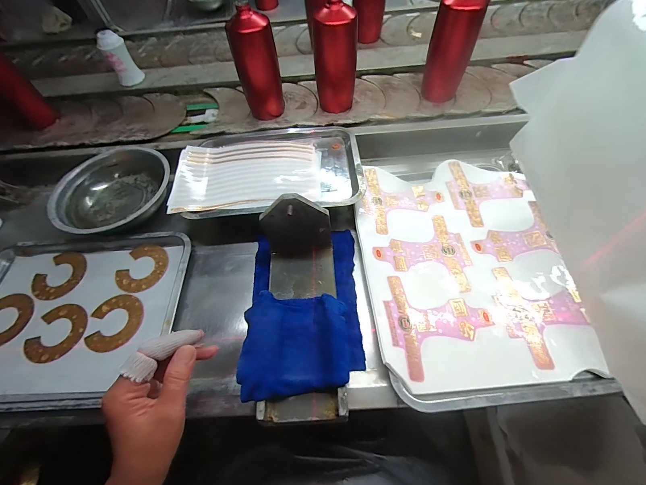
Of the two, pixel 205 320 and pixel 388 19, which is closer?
pixel 205 320

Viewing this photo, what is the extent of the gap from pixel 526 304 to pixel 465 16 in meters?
0.505

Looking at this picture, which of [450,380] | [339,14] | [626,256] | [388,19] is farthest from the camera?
[388,19]

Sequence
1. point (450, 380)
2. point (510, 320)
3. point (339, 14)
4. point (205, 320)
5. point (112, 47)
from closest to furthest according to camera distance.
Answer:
point (450, 380), point (510, 320), point (205, 320), point (339, 14), point (112, 47)

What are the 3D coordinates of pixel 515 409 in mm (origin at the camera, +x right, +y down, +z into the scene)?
(560, 485, 830)

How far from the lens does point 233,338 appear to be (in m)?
0.403

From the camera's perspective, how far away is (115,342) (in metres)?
0.413

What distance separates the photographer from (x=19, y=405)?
36.8cm

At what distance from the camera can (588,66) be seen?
280 mm

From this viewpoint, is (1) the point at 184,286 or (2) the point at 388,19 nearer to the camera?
(1) the point at 184,286

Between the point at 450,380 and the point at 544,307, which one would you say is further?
the point at 544,307

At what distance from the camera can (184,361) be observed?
0.271m

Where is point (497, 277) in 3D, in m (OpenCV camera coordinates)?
(0.256, 0.051, 0.418)

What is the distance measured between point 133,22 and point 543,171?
1.595 metres

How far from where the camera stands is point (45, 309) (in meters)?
0.455

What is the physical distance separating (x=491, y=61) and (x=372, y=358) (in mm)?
760

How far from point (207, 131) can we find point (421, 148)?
465 millimetres

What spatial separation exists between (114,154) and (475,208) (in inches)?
27.95

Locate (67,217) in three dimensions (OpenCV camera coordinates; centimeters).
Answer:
(-44.8, -4.3, 50.2)

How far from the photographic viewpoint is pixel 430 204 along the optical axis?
0.501 m

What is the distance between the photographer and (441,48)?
56.1cm

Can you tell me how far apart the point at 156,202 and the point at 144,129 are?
0.832ft

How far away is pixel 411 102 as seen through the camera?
63.2cm
